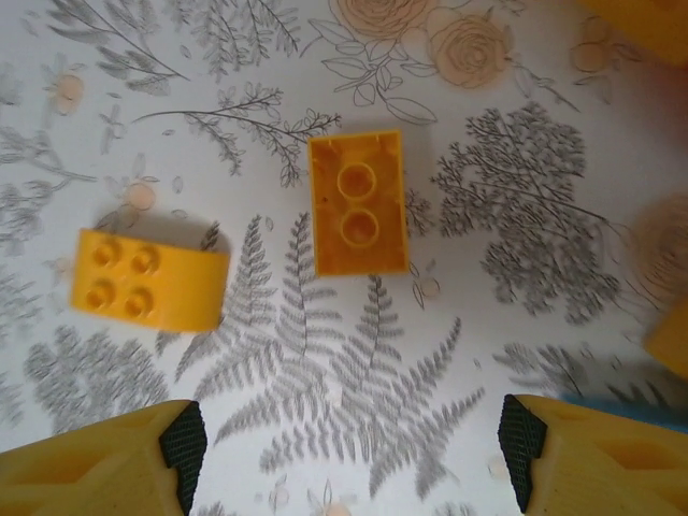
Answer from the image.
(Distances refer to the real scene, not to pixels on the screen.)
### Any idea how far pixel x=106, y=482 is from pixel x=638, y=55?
0.196m.

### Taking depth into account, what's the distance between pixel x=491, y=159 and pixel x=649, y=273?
0.070m.

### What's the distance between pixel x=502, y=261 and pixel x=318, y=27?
0.116m.

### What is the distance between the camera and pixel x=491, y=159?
0.156m.

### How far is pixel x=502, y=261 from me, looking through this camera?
0.157m.

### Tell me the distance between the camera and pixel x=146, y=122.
0.175m.

